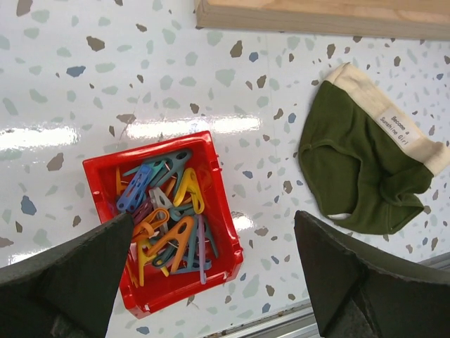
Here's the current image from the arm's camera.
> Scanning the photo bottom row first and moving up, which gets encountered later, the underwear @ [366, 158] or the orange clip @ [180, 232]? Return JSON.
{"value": "the underwear"}
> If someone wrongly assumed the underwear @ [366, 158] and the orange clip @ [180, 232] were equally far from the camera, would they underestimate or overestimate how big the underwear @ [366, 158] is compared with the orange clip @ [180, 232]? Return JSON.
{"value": "underestimate"}
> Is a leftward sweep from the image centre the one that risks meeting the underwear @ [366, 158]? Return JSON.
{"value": "no"}
